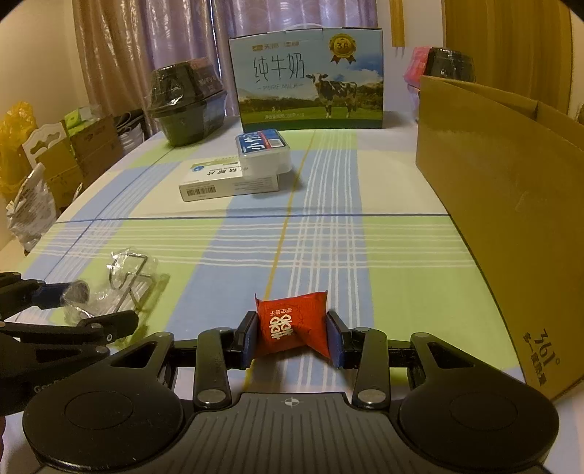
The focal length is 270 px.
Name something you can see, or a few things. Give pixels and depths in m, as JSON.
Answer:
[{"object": "plaid tablecloth", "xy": [402, 255], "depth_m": 0.217}, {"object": "red candy", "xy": [290, 325], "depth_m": 0.130}]

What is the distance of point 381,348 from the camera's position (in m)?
0.081

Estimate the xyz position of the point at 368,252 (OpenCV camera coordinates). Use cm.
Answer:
(6.4, 0.1, 22.4)

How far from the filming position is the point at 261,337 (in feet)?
0.426

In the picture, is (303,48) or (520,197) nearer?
(520,197)

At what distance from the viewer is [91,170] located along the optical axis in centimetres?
91.4

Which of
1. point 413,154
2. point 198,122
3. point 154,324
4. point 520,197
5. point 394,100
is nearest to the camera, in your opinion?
point 520,197

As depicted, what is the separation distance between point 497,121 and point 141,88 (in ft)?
5.614

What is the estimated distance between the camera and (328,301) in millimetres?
189

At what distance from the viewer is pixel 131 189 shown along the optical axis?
378 millimetres

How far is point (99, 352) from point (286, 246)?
172 mm

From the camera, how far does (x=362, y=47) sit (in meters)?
0.363

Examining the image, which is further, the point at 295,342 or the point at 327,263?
the point at 327,263

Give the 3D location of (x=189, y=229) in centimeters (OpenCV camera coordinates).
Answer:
(-10.9, -2.4, 27.6)

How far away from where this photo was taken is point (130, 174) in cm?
42.9

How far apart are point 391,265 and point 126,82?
1.831m

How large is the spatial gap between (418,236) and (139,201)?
1.166 ft

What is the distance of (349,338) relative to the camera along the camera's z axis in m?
0.100
